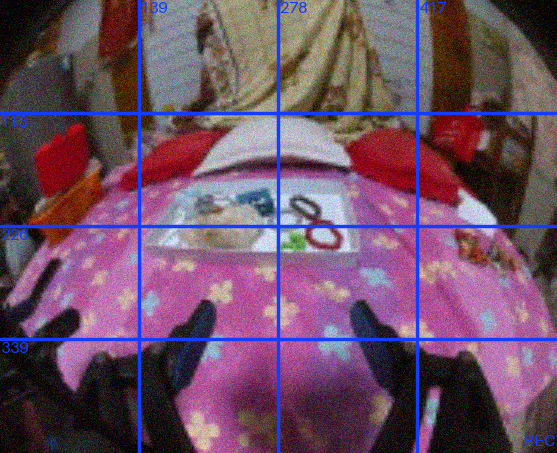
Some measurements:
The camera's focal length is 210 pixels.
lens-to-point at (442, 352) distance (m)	0.174
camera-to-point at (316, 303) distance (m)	0.245
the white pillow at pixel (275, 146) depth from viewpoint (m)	0.512
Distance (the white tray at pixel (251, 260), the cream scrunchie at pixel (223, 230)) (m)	0.058
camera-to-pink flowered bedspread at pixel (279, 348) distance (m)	0.210
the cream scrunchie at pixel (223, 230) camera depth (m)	0.296
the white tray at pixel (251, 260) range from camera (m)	0.294
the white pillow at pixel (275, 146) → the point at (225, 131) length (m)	0.227
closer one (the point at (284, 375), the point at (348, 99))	point at (284, 375)
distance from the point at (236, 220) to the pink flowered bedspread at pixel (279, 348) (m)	0.185
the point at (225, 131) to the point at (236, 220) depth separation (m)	0.307
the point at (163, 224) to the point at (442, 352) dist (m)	0.482
